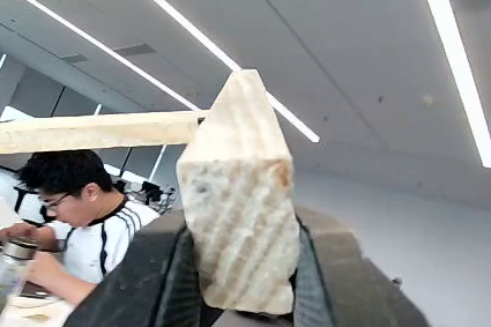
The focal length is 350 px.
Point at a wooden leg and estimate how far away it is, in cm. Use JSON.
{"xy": [236, 202], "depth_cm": 7.8}
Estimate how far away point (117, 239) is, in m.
1.110
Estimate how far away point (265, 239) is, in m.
0.079
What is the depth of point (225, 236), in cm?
8.0
